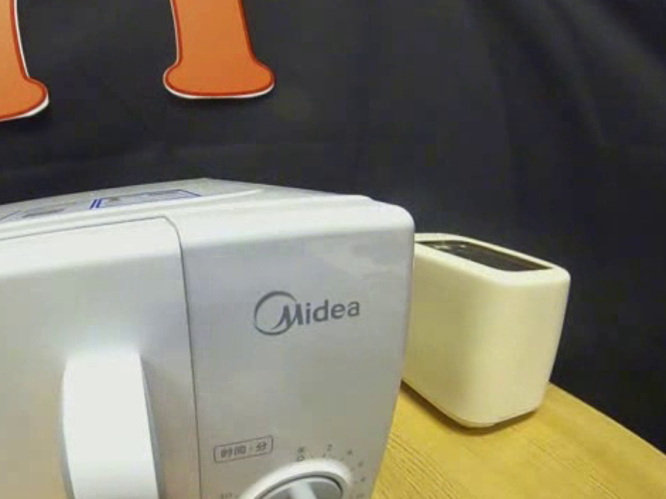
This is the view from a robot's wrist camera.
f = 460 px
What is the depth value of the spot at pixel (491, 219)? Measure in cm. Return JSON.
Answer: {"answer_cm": 78.5}
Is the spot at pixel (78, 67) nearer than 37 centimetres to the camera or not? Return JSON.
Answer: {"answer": false}
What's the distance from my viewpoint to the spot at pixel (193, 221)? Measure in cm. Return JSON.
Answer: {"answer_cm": 12.3}
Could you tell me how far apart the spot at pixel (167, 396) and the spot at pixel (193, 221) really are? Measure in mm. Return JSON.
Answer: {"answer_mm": 59}
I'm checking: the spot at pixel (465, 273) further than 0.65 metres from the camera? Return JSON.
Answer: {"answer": false}
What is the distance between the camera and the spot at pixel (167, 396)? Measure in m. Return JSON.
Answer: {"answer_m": 0.118}
